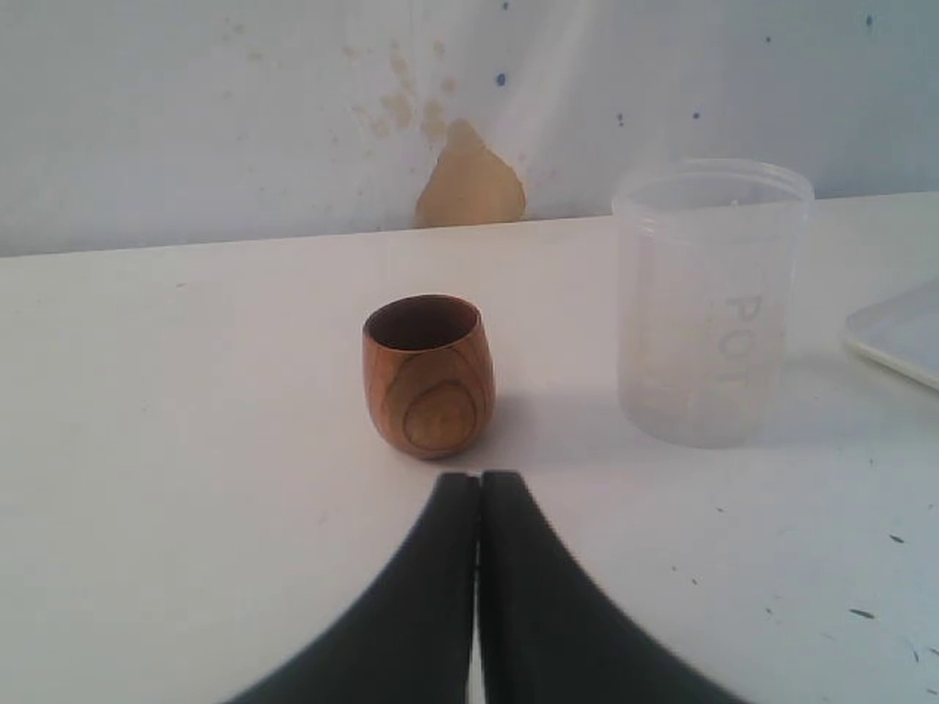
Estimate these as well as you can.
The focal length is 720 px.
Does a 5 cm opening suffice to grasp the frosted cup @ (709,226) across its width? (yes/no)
No

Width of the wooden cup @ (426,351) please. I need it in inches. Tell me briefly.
Measured across, the wooden cup @ (426,351) comes to 2.7 in.

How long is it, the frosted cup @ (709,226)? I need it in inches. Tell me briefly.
The maximum extent of the frosted cup @ (709,226) is roughly 6.4 in.

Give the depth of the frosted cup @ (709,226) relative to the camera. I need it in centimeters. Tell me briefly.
Along the camera's viewing axis, the frosted cup @ (709,226) is 34.9 cm out.

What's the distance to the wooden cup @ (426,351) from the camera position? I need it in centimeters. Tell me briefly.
The wooden cup @ (426,351) lies at roughly 36.9 cm from the camera.

